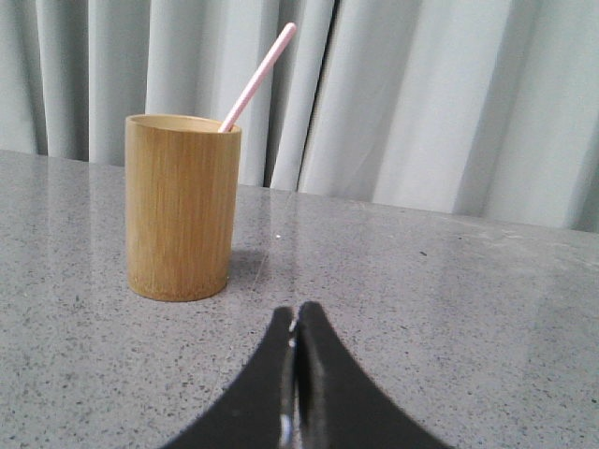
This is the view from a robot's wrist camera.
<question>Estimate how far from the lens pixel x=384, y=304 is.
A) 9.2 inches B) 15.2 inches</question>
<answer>B</answer>
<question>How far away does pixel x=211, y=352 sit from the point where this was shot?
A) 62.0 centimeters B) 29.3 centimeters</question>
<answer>B</answer>
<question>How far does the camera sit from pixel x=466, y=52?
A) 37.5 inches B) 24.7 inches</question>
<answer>B</answer>
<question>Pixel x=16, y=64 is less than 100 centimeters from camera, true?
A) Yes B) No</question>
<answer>A</answer>
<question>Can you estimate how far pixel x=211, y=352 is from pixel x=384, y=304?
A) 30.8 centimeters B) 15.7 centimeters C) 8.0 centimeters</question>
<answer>B</answer>
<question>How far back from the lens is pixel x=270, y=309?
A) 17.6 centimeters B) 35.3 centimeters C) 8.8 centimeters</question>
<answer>B</answer>
